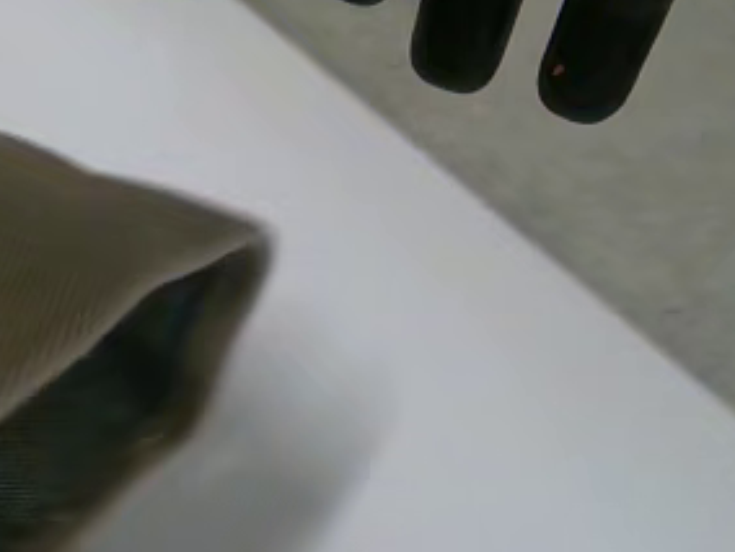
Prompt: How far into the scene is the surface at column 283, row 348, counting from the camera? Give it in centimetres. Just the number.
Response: 38.7

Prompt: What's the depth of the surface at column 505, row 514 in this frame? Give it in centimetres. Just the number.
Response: 39.1

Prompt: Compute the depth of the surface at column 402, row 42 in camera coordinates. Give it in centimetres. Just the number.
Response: 55.6

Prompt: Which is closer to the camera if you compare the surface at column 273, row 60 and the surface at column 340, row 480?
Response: surface at column 340, row 480

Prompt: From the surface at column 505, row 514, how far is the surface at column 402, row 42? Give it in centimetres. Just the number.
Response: 27.2

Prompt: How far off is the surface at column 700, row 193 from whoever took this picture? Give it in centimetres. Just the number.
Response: 53.5

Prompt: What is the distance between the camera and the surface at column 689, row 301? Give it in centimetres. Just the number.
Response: 54.8

